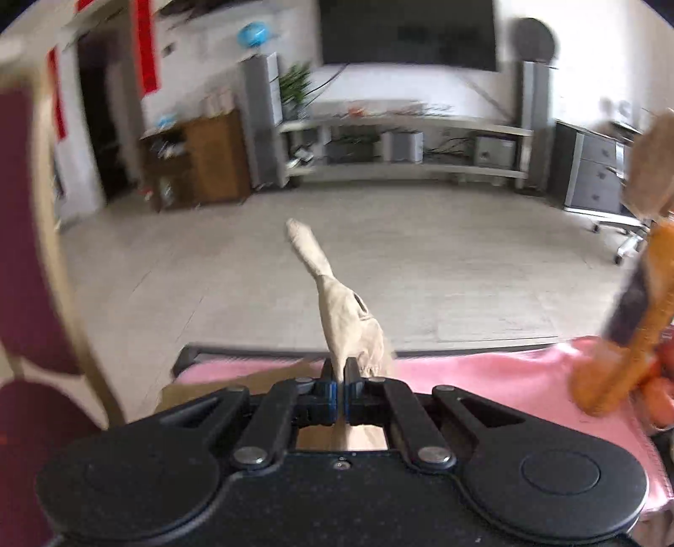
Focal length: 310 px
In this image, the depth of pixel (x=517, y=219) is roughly 154.5 cm.
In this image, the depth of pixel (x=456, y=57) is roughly 147.2 cm.
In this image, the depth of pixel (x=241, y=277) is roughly 125.0 cm.
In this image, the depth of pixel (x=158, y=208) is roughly 196.1 cm.
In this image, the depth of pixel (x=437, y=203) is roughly 171.7 cm.
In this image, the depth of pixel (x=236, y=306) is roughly 111.1 cm.
